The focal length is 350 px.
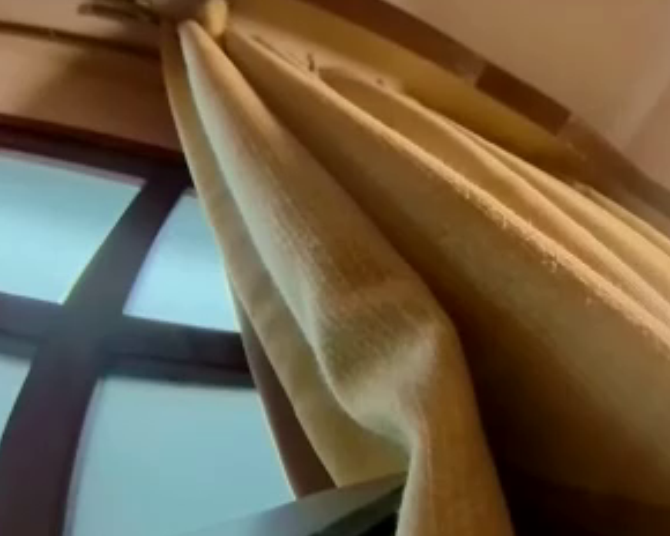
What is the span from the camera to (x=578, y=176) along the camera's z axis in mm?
666

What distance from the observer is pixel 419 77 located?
2.124 ft

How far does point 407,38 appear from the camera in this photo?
611mm

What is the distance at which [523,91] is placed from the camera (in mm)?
639

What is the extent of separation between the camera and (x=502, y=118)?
65.2 centimetres

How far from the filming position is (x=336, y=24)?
606 mm

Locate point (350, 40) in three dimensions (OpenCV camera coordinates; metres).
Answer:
(0.007, -0.435, 0.625)

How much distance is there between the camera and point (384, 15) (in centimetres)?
58.8

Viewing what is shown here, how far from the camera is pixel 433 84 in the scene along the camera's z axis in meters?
0.65

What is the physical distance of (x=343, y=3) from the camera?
57.6 cm
